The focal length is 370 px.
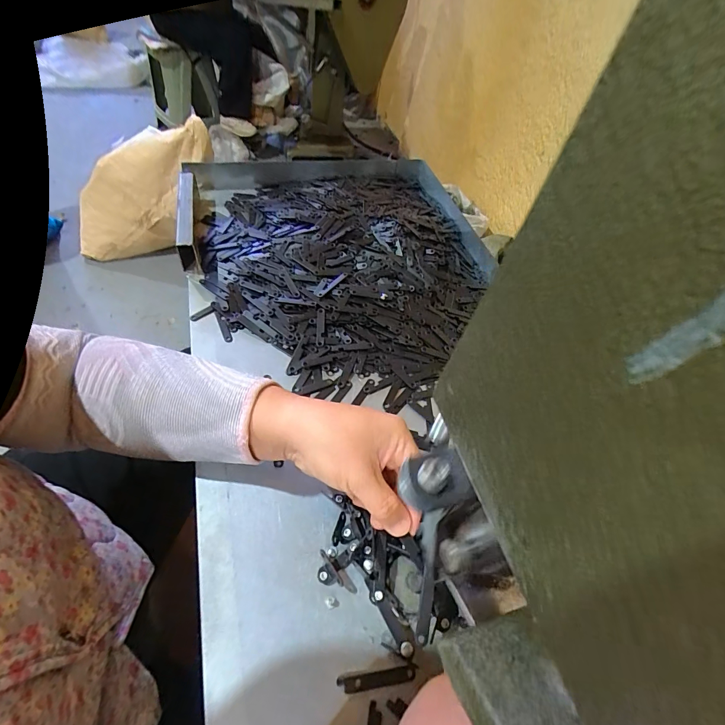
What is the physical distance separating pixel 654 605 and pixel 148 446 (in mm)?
313

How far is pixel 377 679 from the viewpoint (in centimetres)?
25.4

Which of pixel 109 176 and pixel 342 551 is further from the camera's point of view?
pixel 109 176

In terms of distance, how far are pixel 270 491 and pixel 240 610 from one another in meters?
0.09

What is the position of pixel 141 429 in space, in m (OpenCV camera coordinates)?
(-0.165, 0.050, 0.278)

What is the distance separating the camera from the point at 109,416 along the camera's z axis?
278 mm

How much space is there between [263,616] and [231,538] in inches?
2.38

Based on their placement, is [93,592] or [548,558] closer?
[548,558]

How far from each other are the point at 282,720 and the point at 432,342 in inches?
13.80

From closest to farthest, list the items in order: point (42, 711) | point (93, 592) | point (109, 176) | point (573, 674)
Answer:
point (573, 674) < point (42, 711) < point (93, 592) < point (109, 176)

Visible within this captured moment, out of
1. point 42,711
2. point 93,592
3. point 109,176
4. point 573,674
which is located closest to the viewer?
point 573,674

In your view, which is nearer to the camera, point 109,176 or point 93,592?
point 93,592

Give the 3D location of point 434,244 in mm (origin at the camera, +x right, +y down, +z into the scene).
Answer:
(102, -167, 525)

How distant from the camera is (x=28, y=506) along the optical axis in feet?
0.82

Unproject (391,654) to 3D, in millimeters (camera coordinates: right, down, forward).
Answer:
(20, 207, 262)

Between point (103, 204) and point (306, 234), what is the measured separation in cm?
140.3

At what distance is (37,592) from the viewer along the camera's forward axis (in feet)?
0.73

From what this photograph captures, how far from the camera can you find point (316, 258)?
479 mm

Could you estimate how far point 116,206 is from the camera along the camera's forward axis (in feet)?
4.78

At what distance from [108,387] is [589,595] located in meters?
0.32

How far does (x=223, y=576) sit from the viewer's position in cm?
27.9

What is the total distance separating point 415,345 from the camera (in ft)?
1.41

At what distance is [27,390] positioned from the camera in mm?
267
